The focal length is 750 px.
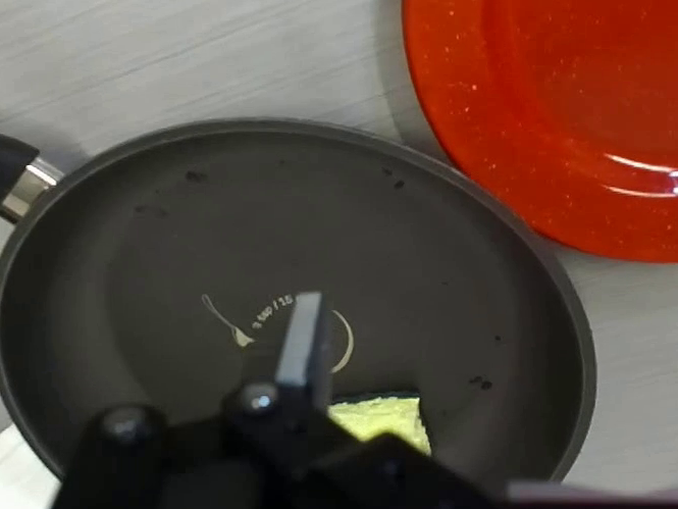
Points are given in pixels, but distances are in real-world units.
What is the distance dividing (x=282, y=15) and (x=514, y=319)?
0.667ft

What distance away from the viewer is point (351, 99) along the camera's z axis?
36.6cm

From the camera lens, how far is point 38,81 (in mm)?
382

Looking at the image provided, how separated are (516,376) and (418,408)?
6.1 centimetres

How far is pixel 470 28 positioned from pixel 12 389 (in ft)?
0.992

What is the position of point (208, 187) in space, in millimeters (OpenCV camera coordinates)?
(-67, -35, 394)

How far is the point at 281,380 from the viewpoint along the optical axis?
12.3 centimetres

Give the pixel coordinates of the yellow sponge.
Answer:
[389, 418]

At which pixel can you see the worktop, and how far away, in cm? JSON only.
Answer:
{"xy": [175, 3], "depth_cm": 35.5}

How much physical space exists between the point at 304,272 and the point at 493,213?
122 millimetres

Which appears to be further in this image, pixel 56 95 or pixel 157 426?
pixel 56 95

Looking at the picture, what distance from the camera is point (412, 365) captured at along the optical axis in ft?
1.449

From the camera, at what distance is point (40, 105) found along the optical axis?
0.390 meters

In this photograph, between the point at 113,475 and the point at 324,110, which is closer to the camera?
the point at 113,475

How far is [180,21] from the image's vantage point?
14.14 inches

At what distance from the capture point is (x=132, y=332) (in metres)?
0.453

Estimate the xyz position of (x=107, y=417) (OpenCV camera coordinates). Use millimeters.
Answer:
(-33, 23, 110)

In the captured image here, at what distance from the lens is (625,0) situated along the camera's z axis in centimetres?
31.6

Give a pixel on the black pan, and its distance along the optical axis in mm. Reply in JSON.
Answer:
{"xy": [308, 217], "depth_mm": 397}

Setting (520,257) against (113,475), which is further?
(520,257)
